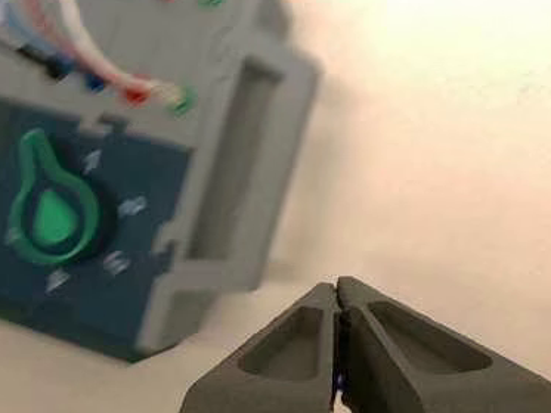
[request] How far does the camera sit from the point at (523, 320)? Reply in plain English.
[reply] It's roughly 36 centimetres from the lens.
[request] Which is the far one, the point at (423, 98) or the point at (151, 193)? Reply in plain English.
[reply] Farther: the point at (423, 98)
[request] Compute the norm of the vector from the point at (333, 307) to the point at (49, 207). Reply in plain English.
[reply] That's roughly 22 centimetres.
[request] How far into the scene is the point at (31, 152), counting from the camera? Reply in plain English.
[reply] 30 centimetres, roughly.
